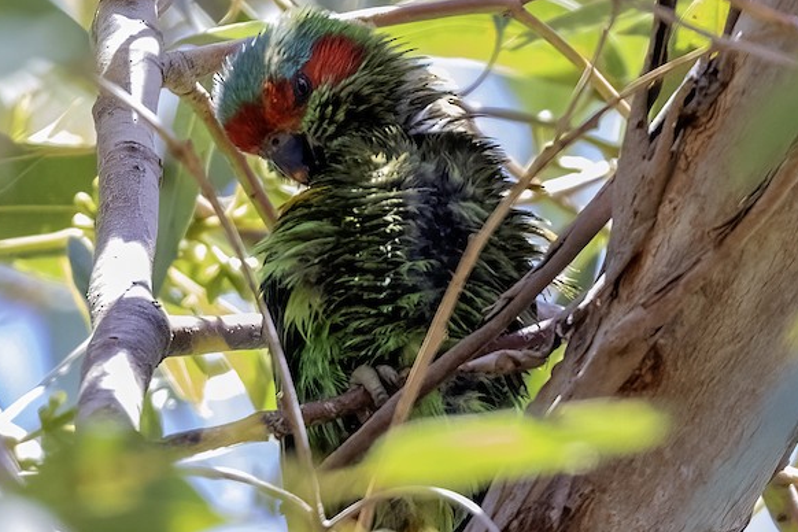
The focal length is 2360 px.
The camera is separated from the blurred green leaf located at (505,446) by 0.490 m.
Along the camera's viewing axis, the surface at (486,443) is 0.494 m out.
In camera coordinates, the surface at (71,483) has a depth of 0.509 m.
